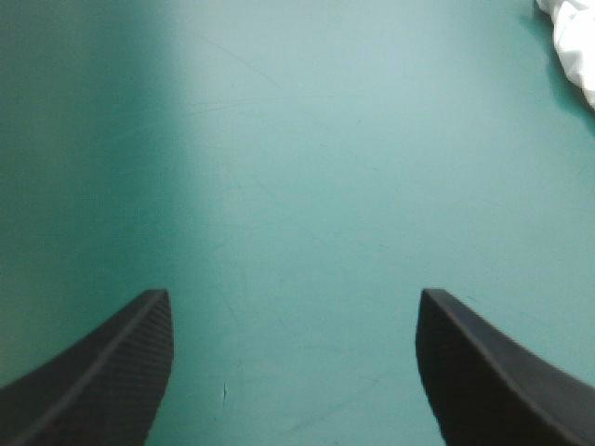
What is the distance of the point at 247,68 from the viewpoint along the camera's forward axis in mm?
438

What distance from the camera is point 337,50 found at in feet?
1.572

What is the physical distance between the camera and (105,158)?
0.331m

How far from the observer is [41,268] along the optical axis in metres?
0.261

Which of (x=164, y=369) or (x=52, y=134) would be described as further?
(x=52, y=134)

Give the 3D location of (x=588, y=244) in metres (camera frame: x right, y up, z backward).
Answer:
(0.201, -0.030, -0.316)

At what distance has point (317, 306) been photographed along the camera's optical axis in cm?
26.1

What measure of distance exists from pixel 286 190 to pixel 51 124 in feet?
0.615

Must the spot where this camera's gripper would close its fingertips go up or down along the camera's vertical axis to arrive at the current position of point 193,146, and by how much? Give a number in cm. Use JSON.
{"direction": "up", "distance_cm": 7.3}

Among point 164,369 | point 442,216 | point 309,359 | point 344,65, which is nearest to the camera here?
point 164,369

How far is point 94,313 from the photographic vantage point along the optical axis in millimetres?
245

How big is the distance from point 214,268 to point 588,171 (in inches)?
12.18

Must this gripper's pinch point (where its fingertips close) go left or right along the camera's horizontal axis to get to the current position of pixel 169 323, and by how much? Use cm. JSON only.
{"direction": "left", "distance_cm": 3.3}

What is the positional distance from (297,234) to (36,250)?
6.09 inches

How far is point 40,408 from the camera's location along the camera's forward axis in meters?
0.068

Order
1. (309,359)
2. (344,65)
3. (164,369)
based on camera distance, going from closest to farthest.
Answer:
(164,369)
(309,359)
(344,65)

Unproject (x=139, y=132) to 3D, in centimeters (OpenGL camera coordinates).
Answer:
(-11.8, 5.2, -35.5)

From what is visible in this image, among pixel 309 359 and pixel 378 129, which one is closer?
pixel 309 359

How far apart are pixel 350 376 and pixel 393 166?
174 mm

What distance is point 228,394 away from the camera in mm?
221

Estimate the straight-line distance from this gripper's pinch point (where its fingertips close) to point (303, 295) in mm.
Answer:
147

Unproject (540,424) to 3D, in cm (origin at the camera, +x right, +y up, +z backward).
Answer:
(3.4, -3.1, -6.5)

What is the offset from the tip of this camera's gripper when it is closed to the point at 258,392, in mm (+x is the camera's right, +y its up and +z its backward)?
(-18, -62, -104)

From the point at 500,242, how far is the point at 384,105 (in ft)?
0.547

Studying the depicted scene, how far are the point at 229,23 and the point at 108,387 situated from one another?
1.549 ft

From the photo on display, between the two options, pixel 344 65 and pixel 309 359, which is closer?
pixel 309 359

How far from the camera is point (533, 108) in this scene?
1.430 feet
